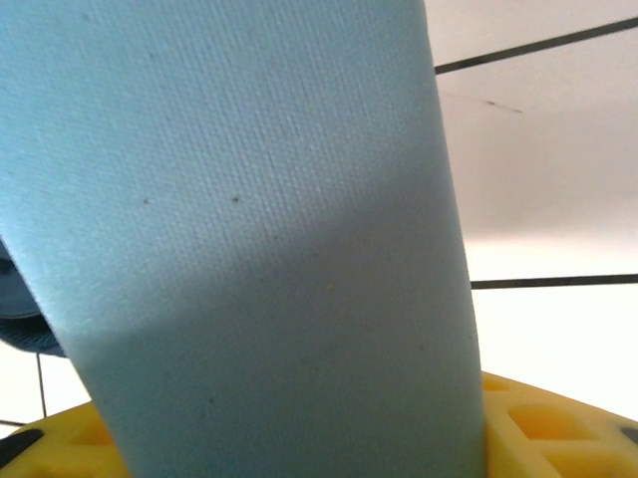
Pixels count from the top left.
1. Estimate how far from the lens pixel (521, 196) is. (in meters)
0.170 meters
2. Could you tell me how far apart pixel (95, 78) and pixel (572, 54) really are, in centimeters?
18.2 centimeters
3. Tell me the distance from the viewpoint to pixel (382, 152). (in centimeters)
5.4 centimeters
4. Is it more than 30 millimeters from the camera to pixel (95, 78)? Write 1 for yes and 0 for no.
1
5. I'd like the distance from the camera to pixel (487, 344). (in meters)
0.178 meters
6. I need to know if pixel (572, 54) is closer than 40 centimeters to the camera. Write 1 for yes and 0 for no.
1
